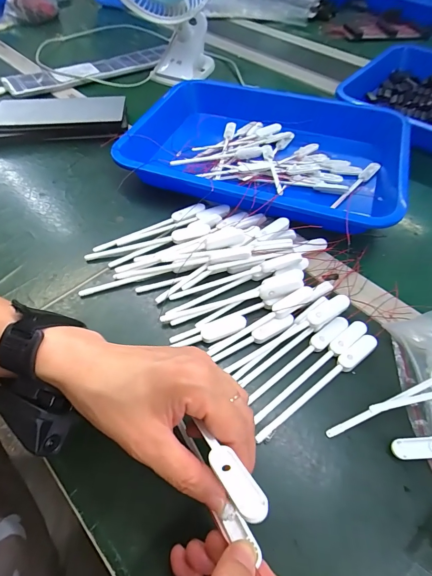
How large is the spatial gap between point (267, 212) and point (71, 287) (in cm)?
23.4

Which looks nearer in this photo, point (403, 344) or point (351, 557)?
point (351, 557)

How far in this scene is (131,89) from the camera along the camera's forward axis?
62.4cm

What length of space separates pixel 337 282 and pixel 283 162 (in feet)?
0.665

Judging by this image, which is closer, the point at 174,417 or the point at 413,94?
the point at 174,417

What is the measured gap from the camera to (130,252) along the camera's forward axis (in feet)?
1.233

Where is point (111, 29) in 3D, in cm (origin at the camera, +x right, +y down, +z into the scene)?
(-26.3, -65.0, 83.1)

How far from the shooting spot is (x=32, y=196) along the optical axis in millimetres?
437

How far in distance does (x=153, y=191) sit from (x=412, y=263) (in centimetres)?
33.4

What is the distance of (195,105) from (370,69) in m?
0.319

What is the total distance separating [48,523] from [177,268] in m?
0.299

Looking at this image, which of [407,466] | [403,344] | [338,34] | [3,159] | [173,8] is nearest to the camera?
[407,466]

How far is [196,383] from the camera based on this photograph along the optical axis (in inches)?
7.47

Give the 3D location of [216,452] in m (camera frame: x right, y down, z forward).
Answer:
(0.000, 0.093, 0.187)

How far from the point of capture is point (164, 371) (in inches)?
7.65

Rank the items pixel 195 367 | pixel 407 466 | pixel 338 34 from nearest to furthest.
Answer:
pixel 195 367 → pixel 407 466 → pixel 338 34

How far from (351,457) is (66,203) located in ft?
1.394

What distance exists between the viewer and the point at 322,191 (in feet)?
1.456

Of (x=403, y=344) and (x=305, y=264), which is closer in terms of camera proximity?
(x=403, y=344)

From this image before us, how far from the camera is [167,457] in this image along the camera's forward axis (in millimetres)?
191

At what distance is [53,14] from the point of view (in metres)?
0.841

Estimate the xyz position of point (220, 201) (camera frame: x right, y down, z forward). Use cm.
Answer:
(0.5, -10.9, 41.8)

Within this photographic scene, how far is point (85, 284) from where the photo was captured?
1.166 ft
